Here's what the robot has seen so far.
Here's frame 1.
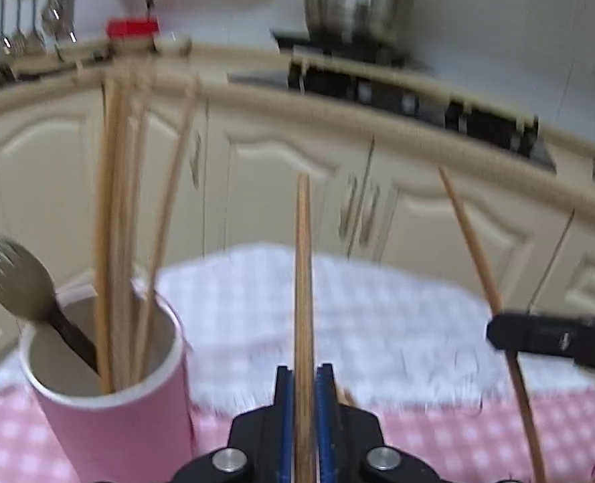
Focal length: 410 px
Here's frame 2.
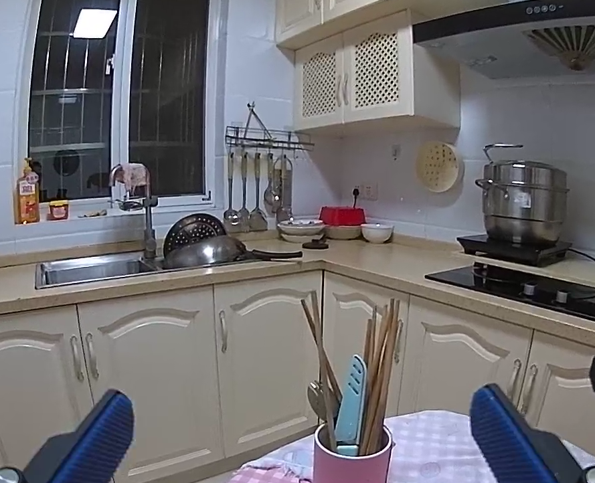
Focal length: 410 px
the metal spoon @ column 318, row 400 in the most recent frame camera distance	41.9 cm
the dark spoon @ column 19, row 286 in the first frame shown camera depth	16.5 cm
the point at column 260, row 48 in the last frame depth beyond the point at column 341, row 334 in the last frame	43.1 cm
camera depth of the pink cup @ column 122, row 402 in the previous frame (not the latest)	14.4 cm
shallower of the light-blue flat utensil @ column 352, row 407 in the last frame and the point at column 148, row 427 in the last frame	the light-blue flat utensil @ column 352, row 407 in the last frame
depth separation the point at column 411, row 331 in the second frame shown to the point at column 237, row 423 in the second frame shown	19.4 cm
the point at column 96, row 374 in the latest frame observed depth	105.7 cm
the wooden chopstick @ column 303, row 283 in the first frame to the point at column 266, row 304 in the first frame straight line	22.9 cm
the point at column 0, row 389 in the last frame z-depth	88.2 cm
